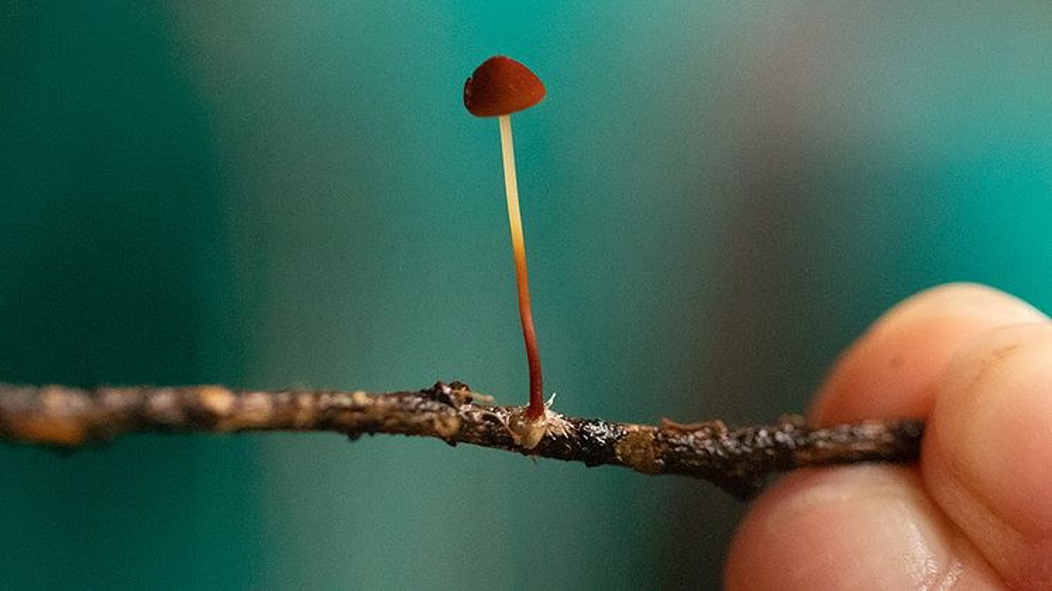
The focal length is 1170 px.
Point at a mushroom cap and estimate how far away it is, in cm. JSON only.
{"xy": [501, 88], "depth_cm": 9.1}
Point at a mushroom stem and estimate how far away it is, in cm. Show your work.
Pixel: (521, 270)
Edge pixels: (504, 114), (537, 416)
Span in the image = √((537 − 504)² + (416 − 114)²) = 304 px
True span ≈ 2.5 cm
Depth = focal length × true span ÷ span in the image = 1170 × 2.5 ÷ 304 = 9.6 cm
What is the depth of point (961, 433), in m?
0.12
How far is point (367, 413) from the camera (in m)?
0.09
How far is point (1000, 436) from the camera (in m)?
0.12
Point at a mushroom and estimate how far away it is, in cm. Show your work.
Pixel: (504, 100)
Edge pixels: (498, 55), (535, 445)
Span in the image = √((535 − 498)² + (445 − 55)²) = 392 px
True span ≈ 3.0 cm
Depth = focal length × true span ÷ span in the image = 1170 × 3.0 ÷ 392 = 9.0 cm
